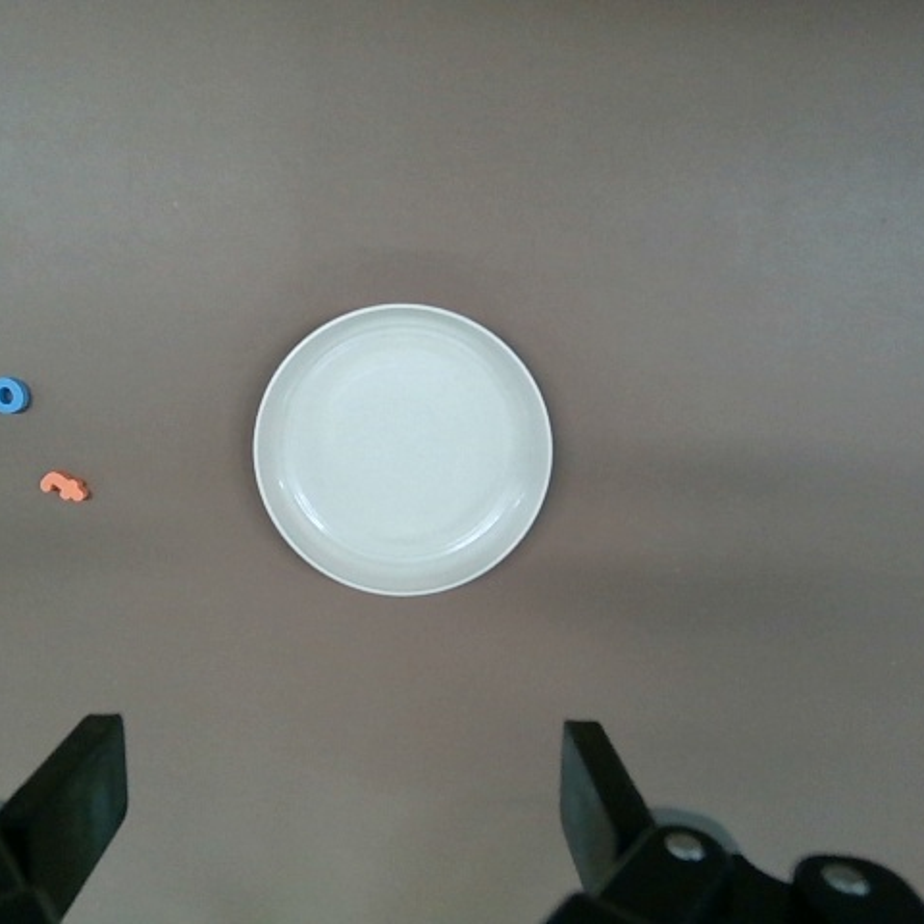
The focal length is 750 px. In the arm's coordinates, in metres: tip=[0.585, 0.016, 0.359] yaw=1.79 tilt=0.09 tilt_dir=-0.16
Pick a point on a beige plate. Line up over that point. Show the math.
Beige plate: pixel (403, 449)
Where the gripper would land: (395, 448)
Error right in the picture ≈ 0.005 m
Error up in the picture ≈ 0.000 m
Picture right, in the arm's axes = (cos(yaw), sin(yaw)) = (cos(1.79), sin(1.79)) = (-0.217, 0.976)
Picture up, in the arm's axes = (-sin(yaw), cos(yaw)) = (-0.976, -0.217)
Move = error right × picture right + error up × picture up = 0.005 × (-0.217, 0.976) + 0.000 × (-0.976, -0.217) = (-0.001, 0.005) m
New position = tip + move = (0.585, 0.016) + (-0.001, 0.005) = (0.584, 0.021) m
Length of the move = √((-0.001)² + 0.005²) = 0.005 m
Lined up before moving (within 0.02 m)? 0.005 < 0.02, so yes
